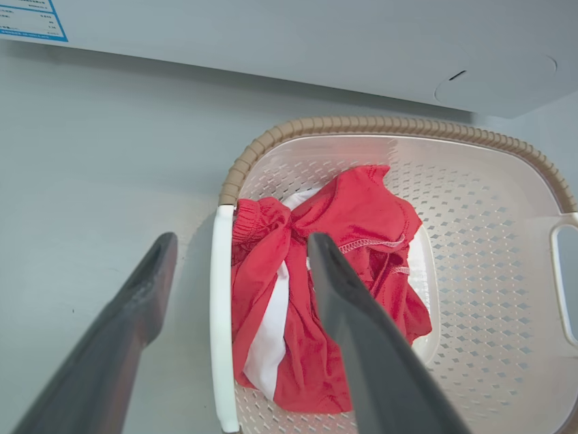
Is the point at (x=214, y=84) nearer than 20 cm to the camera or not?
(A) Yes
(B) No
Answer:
(B)
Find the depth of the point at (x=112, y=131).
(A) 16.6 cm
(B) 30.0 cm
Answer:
(B)
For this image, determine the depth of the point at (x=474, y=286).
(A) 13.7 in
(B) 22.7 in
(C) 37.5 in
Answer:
(A)
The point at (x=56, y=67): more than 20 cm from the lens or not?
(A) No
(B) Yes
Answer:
(B)
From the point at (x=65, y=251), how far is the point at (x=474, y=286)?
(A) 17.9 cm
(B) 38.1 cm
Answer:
(B)
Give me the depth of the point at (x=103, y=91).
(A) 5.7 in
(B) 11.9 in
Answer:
(B)
